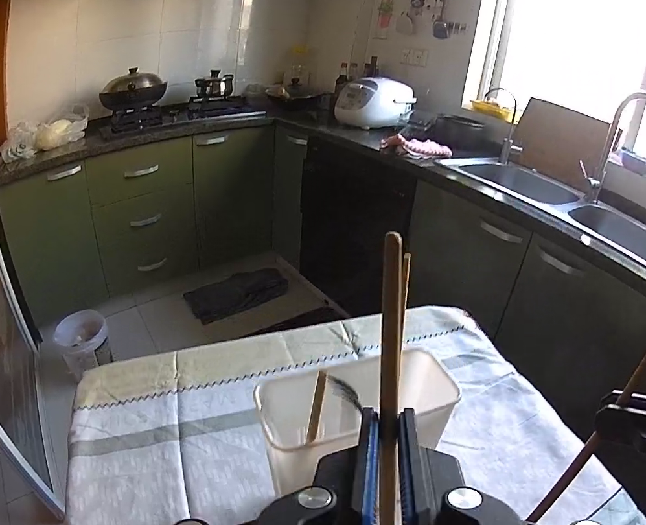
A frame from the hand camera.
[INFO] the spot at pixel (353, 13) depth from viewpoint: 6.1 feet
[INFO] distant one of the spot at pixel (431, 265), the spot at pixel (264, 131): the spot at pixel (264, 131)
[INFO] the spot at pixel (103, 288) depth: 5.3 feet
